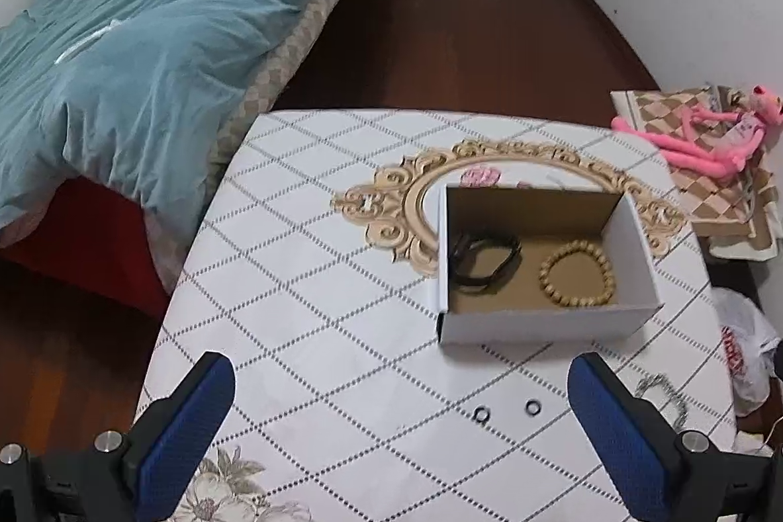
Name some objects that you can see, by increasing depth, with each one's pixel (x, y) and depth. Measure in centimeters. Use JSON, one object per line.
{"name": "white cardboard box", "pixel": [543, 219], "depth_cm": 36.6}
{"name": "brown checkered cushion", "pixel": [715, 206], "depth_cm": 67.1}

